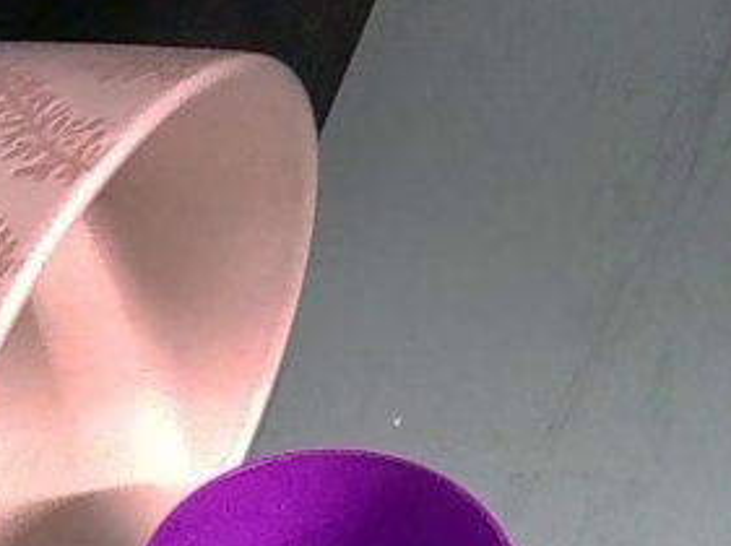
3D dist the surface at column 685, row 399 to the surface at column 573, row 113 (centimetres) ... 21
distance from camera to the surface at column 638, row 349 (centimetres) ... 72
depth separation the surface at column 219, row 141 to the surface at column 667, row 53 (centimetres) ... 54
